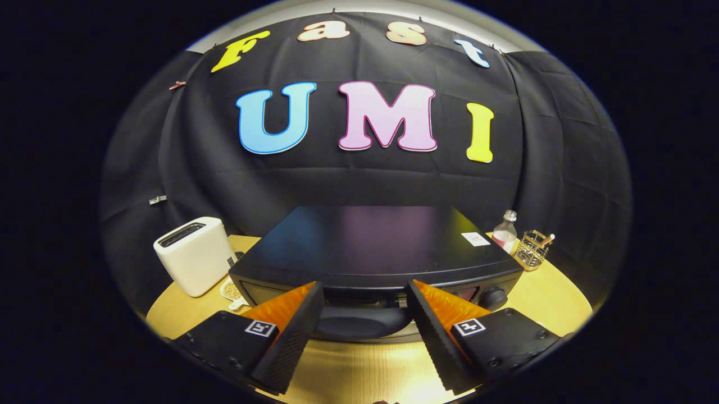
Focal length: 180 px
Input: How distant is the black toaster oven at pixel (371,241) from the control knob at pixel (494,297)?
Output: approximately 16.8 centimetres
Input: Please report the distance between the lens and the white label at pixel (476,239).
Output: approximately 21.0 centimetres
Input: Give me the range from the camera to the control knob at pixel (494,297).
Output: approximately 14.0 centimetres
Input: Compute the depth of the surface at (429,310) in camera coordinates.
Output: approximately 8.9 centimetres
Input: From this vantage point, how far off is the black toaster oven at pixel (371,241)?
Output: approximately 21.9 centimetres
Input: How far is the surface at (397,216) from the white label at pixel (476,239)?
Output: approximately 13.1 centimetres
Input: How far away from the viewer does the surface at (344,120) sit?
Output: approximately 56.4 centimetres
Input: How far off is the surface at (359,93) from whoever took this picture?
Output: approximately 53.2 centimetres
